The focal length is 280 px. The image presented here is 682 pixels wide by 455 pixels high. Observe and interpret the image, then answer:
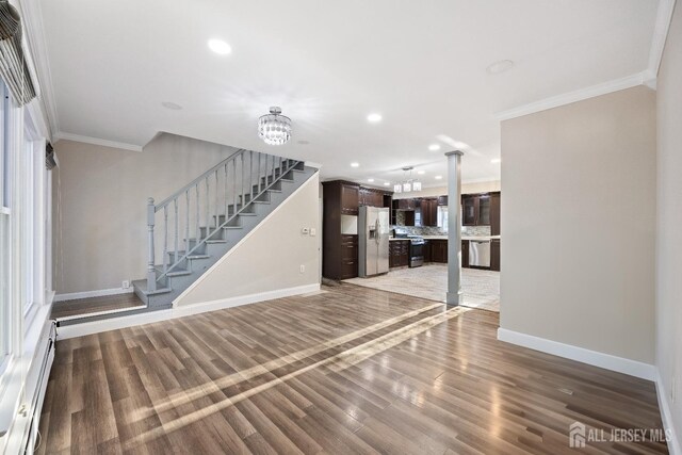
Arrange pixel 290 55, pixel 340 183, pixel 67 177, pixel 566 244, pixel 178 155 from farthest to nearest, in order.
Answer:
pixel 340 183 > pixel 178 155 > pixel 67 177 > pixel 566 244 > pixel 290 55

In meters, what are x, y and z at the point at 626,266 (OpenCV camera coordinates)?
(2.36, 0.33, 2.34)

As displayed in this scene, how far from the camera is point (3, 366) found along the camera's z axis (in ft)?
5.05

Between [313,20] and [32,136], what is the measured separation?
9.29 feet

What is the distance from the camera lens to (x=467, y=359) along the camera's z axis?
2590 mm

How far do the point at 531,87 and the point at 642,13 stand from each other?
2.85ft

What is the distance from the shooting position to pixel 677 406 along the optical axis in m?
1.45

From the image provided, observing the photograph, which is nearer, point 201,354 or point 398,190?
point 201,354

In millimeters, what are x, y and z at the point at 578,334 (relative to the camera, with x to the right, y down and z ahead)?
(2164, 973, 2574)

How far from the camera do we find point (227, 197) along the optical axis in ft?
16.8

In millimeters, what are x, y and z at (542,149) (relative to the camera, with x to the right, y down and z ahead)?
(2001, -771, 2795)

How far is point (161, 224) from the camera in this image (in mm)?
4480

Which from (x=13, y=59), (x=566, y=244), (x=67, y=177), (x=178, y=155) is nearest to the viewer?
(x=13, y=59)

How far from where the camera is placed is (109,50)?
2008 millimetres

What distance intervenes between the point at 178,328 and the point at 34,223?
172cm

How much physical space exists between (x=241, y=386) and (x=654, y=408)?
2.86 metres

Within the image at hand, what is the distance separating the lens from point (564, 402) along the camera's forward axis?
6.40 ft

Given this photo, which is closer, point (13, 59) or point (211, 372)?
point (13, 59)

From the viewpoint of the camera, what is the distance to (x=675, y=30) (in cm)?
153

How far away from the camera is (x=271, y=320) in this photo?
371 cm

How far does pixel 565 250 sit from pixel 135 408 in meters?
3.69

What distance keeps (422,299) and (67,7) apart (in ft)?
16.4

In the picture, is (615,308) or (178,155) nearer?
(615,308)
